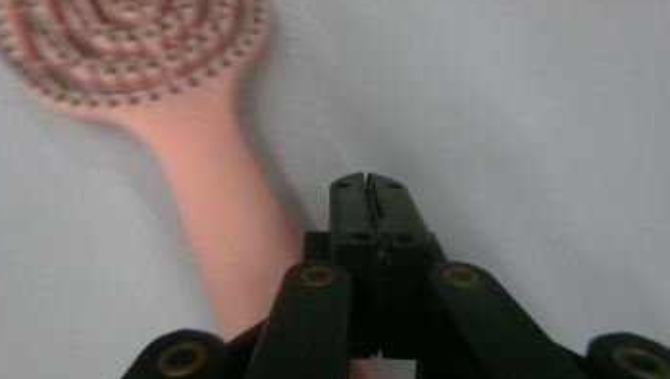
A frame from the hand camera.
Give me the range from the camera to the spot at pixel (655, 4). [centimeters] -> 16.1 cm.
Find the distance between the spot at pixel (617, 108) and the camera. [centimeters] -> 14.5 cm.
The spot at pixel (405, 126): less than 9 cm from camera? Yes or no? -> No.
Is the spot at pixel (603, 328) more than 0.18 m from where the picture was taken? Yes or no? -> No.
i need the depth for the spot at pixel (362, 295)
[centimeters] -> 7.6 cm.
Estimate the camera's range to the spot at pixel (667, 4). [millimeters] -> 162 mm.
